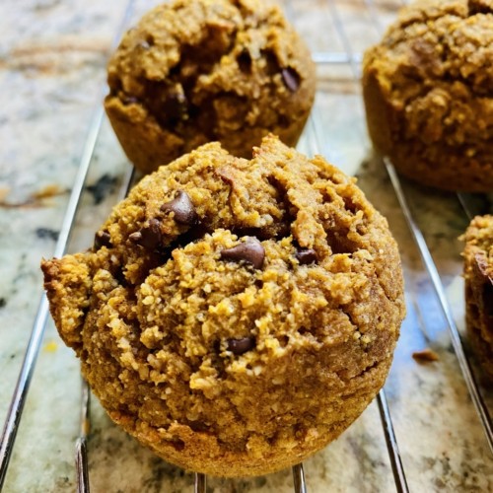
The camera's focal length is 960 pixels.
Quick one: is the chocolate chip muffin at (235, 308) under 100mm wide? (yes/no)
Answer:
yes
Checking: how far is the chocolate chip at (246, 252) from my camera right now? [mm] Digits only.
Answer:
196
